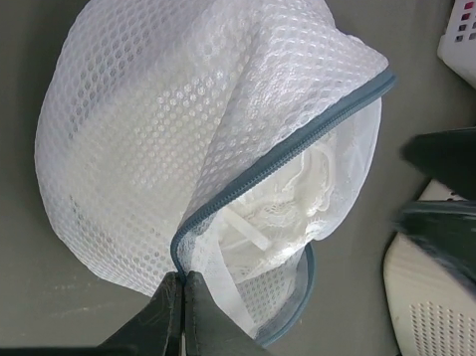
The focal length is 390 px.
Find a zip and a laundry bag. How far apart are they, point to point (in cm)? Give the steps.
Zip: at (385, 78), depth: about 12.6 cm
Laundry bag: at (210, 119), depth: about 13.4 cm
Offset across the image: about 5.8 cm
Depth offset = 13.4 - 12.6 = 0.8 cm
Distance = sqrt(offset across the image^2 + depth offset^2) = sqrt(5.8^2 + 0.8^2) = 5.9 cm
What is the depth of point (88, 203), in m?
0.162
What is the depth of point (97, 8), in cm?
14.9
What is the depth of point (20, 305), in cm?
20.4
